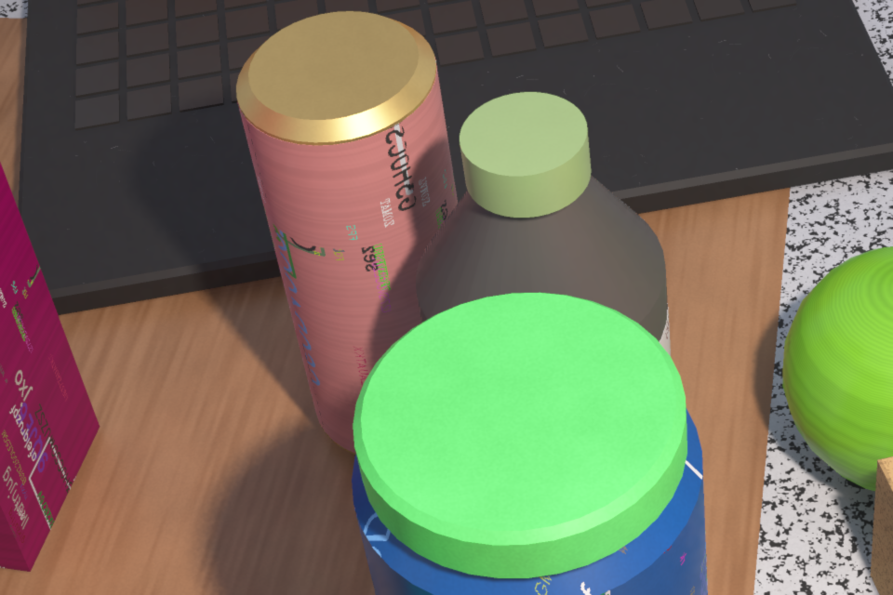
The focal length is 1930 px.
In this photo, of the can seen at (348, 188) and the jar seen at (528, 456), the one closer to the camera is the jar.
Out of pixel (611, 554) and pixel (710, 578), closest to the camera is pixel (611, 554).
In camera coordinates, pixel (99, 198) has a depth of 26.2 inches.
